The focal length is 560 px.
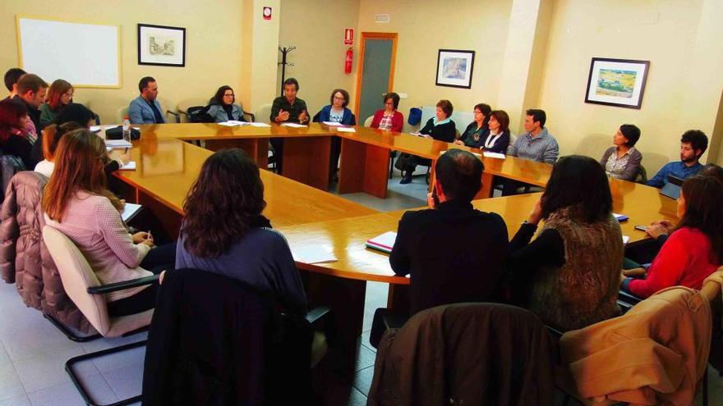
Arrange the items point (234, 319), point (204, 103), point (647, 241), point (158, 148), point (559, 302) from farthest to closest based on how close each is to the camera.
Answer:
point (204, 103) → point (158, 148) → point (647, 241) → point (559, 302) → point (234, 319)

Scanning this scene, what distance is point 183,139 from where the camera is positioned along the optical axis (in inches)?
194

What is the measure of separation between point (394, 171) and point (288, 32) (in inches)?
105

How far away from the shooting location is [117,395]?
7.53 ft

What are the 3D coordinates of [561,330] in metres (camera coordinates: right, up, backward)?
(0.72, -0.46, -2.02)

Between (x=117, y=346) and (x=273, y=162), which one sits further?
(x=273, y=162)

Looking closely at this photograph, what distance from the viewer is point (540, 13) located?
6.34 meters

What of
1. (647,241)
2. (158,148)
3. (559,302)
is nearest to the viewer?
(559,302)

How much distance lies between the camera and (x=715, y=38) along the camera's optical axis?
5.06m

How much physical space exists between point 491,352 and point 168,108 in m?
6.58

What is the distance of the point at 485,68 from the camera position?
739 cm

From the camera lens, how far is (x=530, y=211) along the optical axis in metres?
3.21

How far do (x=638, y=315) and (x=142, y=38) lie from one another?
670 centimetres

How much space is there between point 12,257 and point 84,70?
467 cm

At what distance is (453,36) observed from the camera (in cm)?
769

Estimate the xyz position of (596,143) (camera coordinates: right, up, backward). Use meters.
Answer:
(2.64, 0.66, -6.30)

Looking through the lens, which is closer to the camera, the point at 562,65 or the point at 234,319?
the point at 234,319

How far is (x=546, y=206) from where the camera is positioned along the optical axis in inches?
80.8

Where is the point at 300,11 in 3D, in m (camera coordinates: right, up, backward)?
(-0.89, 2.80, -8.20)

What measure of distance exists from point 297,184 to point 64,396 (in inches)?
67.2

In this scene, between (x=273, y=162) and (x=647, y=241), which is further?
(x=273, y=162)

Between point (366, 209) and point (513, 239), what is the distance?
3.26 feet

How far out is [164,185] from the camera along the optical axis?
324 centimetres
